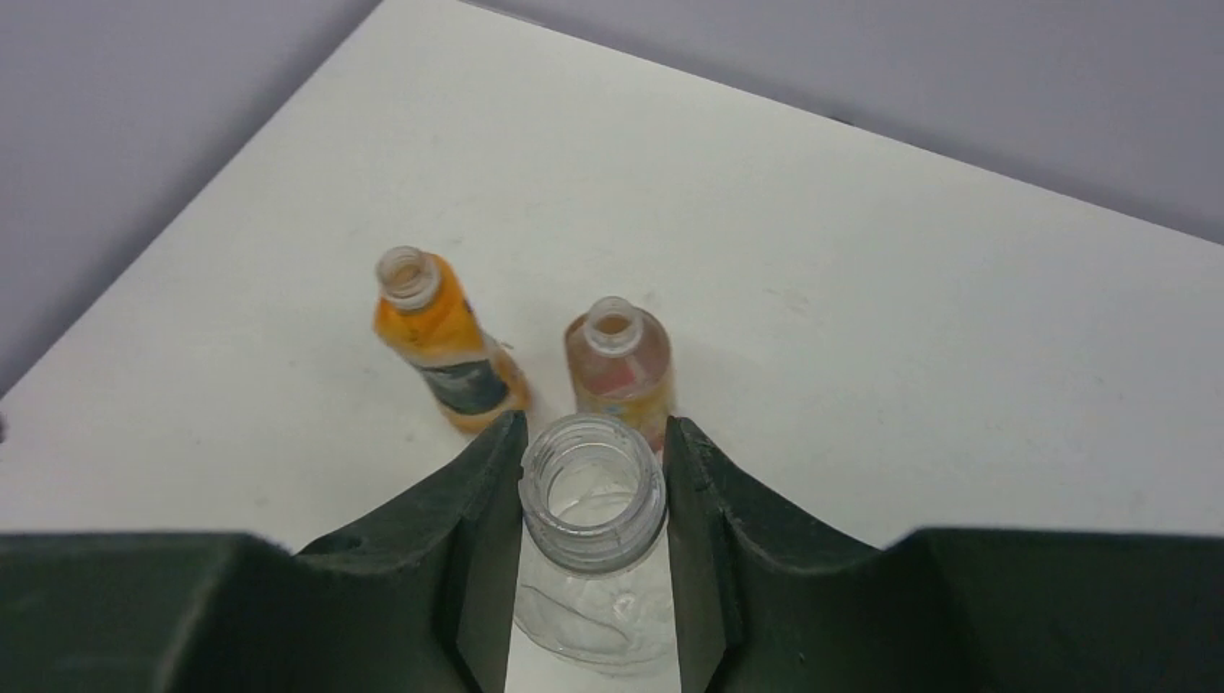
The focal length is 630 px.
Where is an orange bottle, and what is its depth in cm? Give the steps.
Location: (426, 325)
Endpoints: (409, 362), (475, 317)
Size in the image = √((475 − 409)² + (362 − 317)²) = 80 px
True size ≈ 4.4 cm
Depth = focal length × true size / size in the image = 630 × 4.4 / 80 = 34.6 cm
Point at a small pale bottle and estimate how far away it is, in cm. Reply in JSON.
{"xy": [618, 345], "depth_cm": 34.1}
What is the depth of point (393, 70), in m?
0.699
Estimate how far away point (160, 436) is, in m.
0.531
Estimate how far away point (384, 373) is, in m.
0.538
